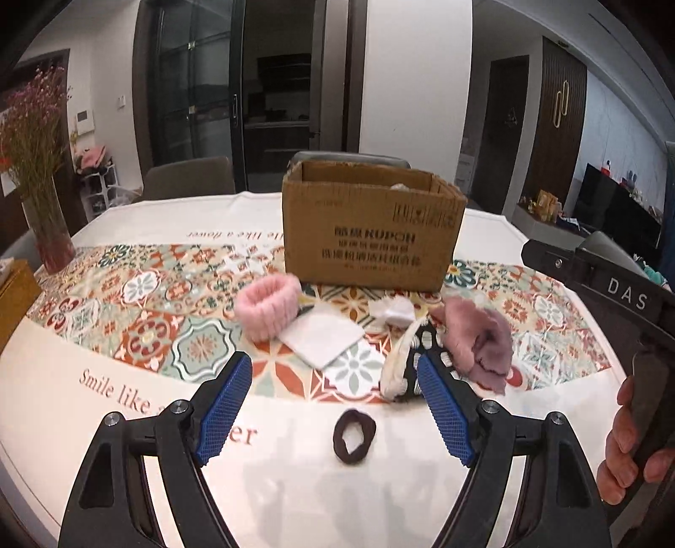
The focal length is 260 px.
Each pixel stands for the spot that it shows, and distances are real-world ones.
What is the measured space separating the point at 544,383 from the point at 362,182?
418mm

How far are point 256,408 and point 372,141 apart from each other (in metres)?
1.420

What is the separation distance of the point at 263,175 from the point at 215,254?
3251 millimetres

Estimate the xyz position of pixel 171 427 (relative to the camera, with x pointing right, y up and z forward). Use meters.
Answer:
(-0.051, -0.044, 0.061)

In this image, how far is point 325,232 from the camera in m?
0.321

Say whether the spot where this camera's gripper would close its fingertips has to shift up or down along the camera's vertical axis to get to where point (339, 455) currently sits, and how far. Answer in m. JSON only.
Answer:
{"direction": "down", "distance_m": 0.112}

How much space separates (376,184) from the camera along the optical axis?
0.411m

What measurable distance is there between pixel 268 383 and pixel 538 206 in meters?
2.655

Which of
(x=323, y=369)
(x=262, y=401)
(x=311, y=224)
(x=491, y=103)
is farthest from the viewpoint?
(x=491, y=103)

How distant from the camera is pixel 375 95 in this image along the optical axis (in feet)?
3.579

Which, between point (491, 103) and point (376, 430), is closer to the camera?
point (376, 430)

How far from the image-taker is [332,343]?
0.958 feet

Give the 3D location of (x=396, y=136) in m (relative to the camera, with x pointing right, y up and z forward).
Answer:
(0.341, 0.831, 1.231)

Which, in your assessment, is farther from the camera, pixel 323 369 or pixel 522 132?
pixel 522 132

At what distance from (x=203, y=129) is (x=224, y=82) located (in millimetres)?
354

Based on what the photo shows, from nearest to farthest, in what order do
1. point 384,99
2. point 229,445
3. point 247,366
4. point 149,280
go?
point 247,366, point 229,445, point 149,280, point 384,99

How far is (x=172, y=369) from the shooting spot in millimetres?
250

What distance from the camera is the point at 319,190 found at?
28.6cm

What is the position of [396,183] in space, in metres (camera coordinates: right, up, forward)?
(0.105, 0.176, 0.407)

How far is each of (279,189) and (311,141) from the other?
4.593 feet

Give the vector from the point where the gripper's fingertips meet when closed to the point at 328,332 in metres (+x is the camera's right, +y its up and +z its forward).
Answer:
(-0.007, -0.019, 0.172)

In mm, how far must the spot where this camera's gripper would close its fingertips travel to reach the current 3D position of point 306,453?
134

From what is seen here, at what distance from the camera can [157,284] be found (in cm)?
36.7

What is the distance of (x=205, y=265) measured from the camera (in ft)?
1.355

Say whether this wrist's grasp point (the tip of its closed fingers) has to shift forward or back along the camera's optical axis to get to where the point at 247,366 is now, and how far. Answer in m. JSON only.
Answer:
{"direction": "back", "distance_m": 0.019}

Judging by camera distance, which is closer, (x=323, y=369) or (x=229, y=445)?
(x=229, y=445)

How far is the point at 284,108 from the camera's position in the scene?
296.8 centimetres
